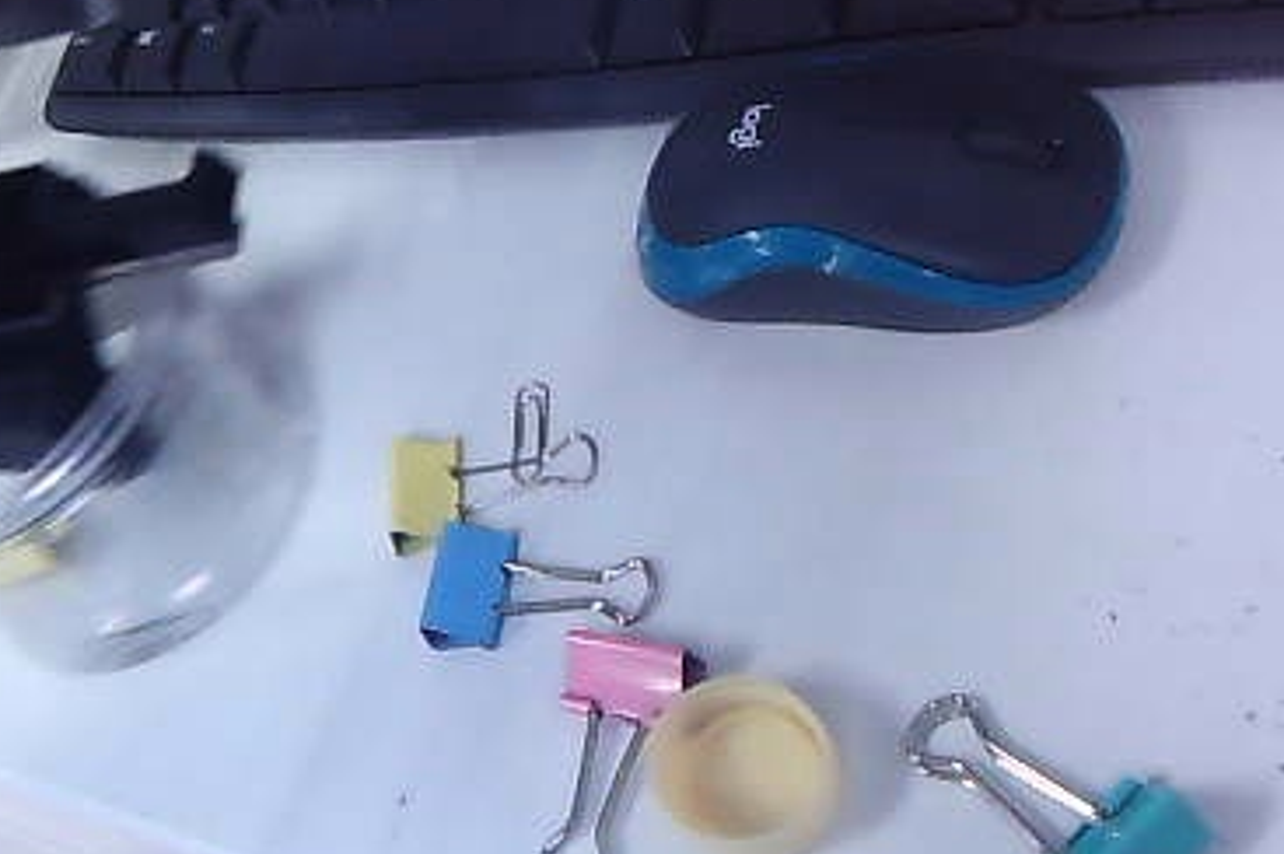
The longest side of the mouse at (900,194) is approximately 0.093 m.
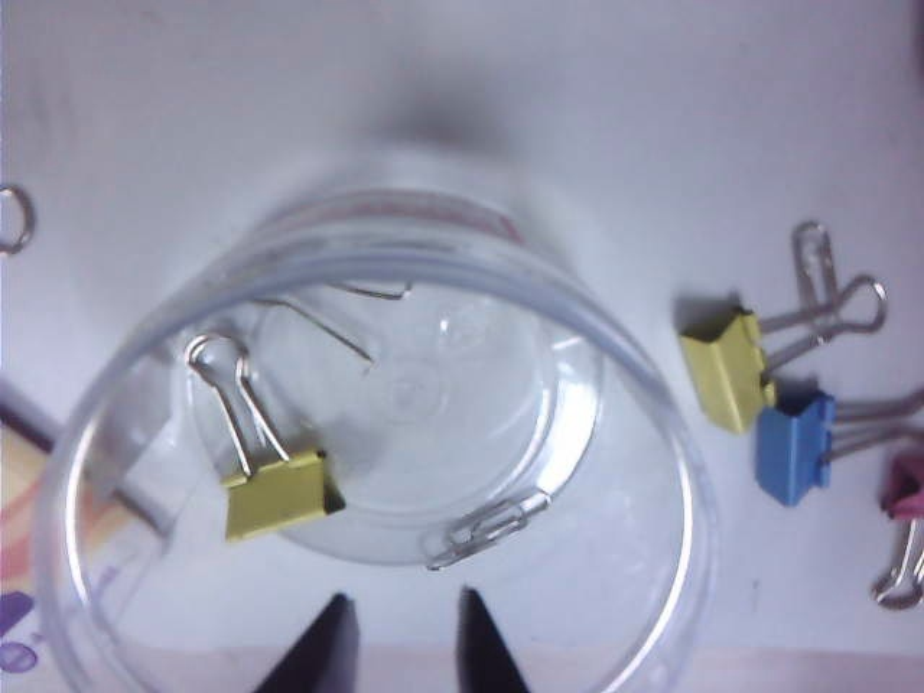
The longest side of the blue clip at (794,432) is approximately 0.027 m.
